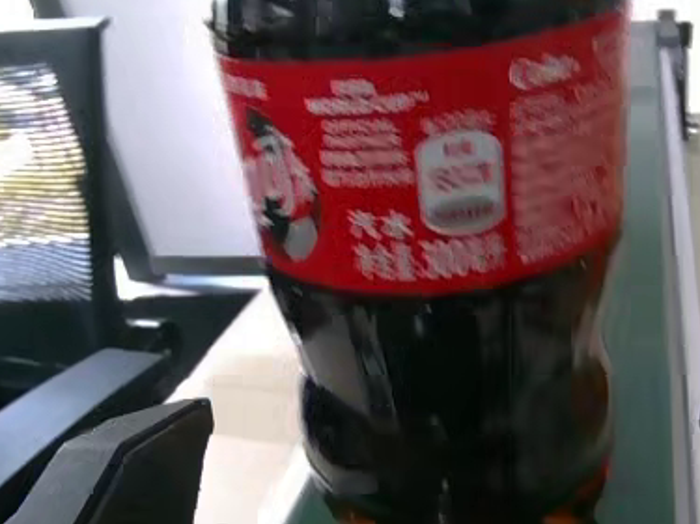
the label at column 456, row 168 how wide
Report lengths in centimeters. 3.3 cm
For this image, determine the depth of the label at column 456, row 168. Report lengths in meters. 0.096 m
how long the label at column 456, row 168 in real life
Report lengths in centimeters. 5.7 cm
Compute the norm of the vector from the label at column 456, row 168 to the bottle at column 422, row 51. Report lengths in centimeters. 1.5 cm
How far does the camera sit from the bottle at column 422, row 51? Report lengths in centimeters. 8.8 cm
